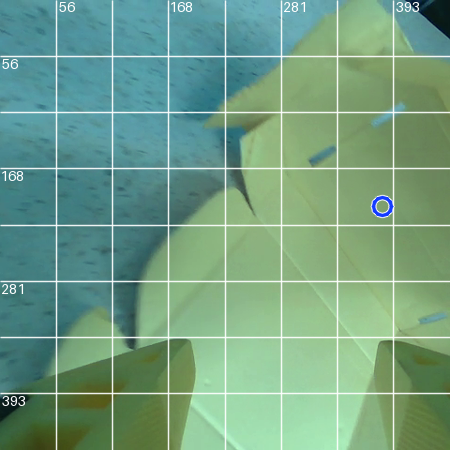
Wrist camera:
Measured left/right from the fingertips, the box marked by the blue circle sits 6.1 centimetres right.
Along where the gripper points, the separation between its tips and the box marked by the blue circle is 14.3 centimetres.
